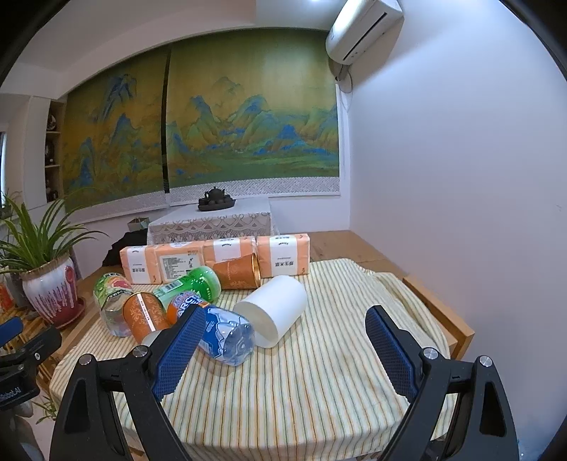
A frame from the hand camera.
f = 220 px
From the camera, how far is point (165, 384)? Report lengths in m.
The camera is 0.061 m from point (165, 384).

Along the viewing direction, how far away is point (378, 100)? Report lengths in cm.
Approximately 109.0 cm.

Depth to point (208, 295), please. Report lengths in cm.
35.2 cm or so.

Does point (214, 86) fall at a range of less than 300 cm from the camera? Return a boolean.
true

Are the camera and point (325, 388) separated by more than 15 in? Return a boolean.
false

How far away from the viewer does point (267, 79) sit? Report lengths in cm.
Looks like 142.1 cm.

